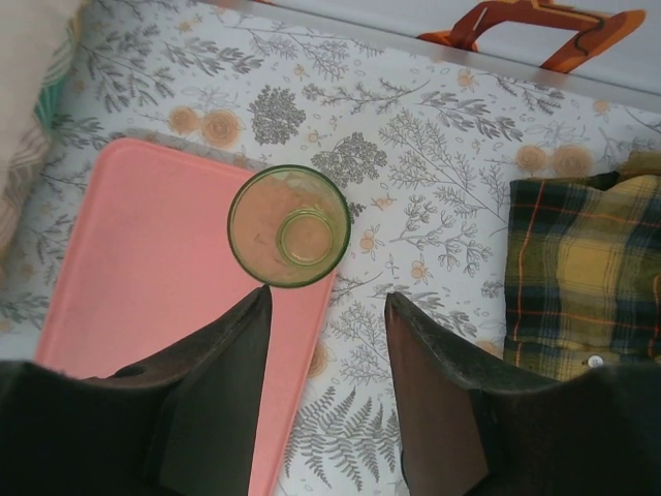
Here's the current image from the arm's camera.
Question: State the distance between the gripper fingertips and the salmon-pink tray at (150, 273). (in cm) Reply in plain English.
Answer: The gap is 32.2 centimeters.

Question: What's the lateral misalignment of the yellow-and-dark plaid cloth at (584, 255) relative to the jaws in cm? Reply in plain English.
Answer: Best guess: 23.9 centimeters right.

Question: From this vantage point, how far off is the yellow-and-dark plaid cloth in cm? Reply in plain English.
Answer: Looks like 38.1 centimeters.

